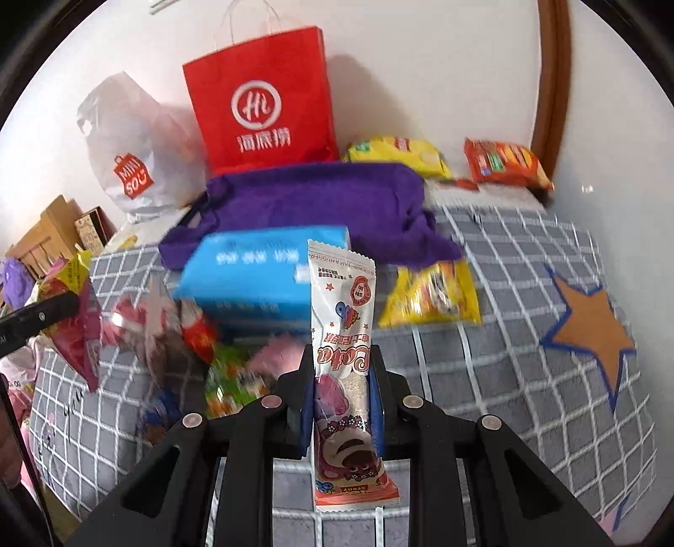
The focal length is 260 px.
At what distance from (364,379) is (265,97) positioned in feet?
1.321

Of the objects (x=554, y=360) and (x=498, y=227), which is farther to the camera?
(x=498, y=227)

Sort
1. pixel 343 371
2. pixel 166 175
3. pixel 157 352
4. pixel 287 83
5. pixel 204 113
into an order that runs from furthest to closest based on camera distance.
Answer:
pixel 166 175 → pixel 204 113 → pixel 287 83 → pixel 157 352 → pixel 343 371

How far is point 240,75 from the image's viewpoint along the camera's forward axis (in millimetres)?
269

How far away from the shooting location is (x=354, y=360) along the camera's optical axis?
0.311ft

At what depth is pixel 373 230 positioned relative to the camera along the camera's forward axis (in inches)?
12.01

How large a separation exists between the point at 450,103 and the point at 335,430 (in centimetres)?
54.6

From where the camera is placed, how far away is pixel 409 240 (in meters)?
0.245

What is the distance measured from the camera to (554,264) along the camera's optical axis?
253 millimetres

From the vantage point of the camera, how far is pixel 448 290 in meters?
0.191

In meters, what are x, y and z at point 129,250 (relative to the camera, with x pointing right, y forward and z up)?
(-0.358, 0.324, 0.059)

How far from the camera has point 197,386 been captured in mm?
193

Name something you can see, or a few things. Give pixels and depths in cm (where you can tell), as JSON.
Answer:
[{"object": "yellow snack bag", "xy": [434, 295], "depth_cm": 19.7}, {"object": "yellow chip bag", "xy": [400, 156], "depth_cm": 38.9}, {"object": "purple cloth", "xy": [320, 202], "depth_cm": 35.8}, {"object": "orange snack pack", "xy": [506, 164], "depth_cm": 38.0}, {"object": "white Miniso plastic bag", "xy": [131, 156]}, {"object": "blue tissue pack", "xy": [261, 274], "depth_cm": 19.7}]

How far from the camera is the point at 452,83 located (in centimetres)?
34.6

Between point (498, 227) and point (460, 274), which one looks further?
point (498, 227)

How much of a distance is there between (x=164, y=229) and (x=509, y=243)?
21.26 inches

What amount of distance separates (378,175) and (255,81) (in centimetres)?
24.8

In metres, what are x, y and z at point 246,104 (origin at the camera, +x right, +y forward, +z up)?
(-0.149, 0.311, 0.282)
